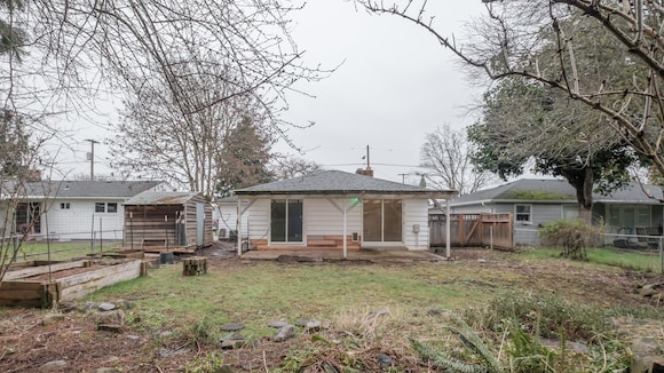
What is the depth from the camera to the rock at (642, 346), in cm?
287.9
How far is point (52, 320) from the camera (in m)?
4.395
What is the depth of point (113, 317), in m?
4.410
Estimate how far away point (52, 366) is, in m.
3.029
